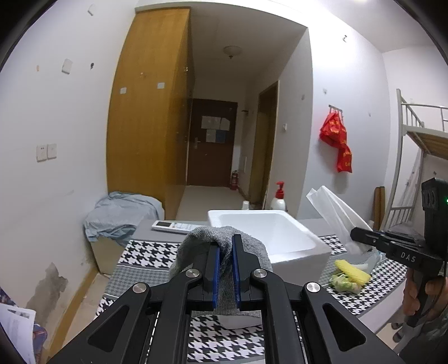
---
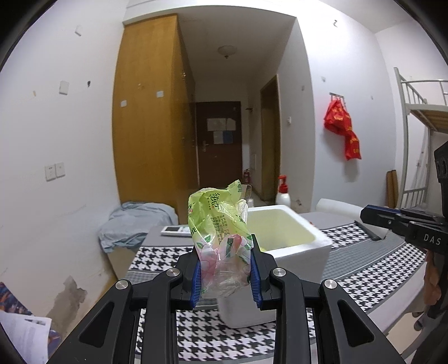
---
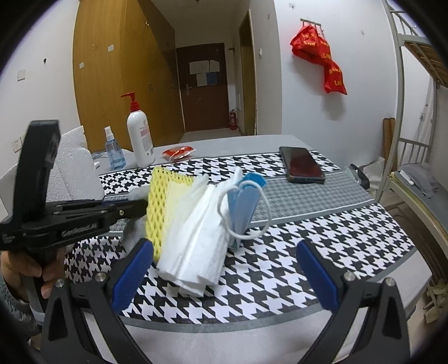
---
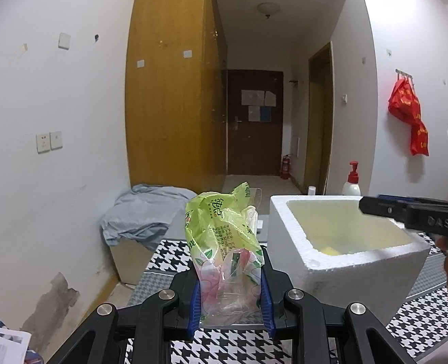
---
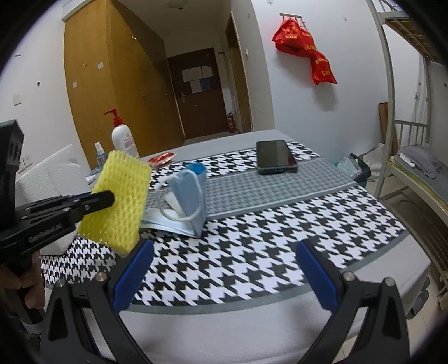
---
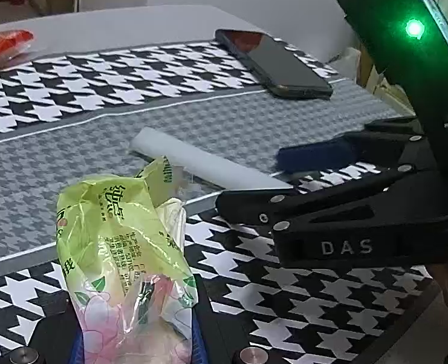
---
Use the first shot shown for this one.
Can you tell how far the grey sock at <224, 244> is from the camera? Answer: 10.7 centimetres
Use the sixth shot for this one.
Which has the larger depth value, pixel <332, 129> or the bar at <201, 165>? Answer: pixel <332, 129>
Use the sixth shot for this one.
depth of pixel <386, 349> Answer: 17.0 centimetres
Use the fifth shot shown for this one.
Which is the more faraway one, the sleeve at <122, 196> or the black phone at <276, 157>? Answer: the black phone
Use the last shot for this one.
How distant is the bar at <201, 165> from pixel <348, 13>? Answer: 14.1 centimetres
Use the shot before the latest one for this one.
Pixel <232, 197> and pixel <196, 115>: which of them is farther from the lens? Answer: pixel <196, 115>
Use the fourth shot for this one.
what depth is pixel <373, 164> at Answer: 127.2 centimetres
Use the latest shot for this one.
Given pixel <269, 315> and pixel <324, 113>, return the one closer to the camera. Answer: pixel <269, 315>
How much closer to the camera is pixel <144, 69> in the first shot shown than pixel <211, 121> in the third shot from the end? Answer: 84.0 centimetres
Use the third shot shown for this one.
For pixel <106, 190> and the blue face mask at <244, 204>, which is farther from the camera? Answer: pixel <106, 190>
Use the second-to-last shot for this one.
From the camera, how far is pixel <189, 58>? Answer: 288.4 centimetres
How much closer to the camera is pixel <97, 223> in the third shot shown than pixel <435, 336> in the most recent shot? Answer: 6.9 centimetres
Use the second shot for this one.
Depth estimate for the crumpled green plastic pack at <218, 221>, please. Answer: 10.8 centimetres
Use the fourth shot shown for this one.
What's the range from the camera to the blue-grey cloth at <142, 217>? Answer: 114.8 centimetres
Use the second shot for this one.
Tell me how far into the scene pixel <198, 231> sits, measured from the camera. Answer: 10.2 centimetres
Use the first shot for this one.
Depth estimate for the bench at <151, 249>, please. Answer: 44.5 centimetres
